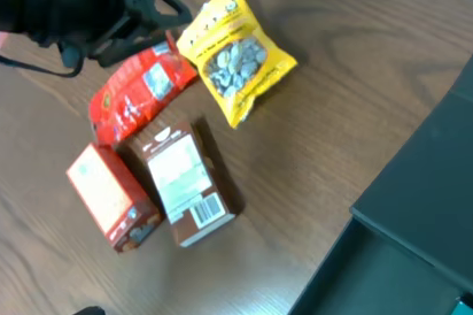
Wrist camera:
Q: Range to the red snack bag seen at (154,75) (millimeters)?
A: I'd say 499 mm.
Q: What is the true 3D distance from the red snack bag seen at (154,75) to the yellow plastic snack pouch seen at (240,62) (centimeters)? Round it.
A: Looks like 13 cm.
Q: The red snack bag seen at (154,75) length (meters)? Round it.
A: It measures roughly 0.17 m.
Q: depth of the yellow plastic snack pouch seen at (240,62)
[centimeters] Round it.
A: It's roughly 46 cm from the lens.
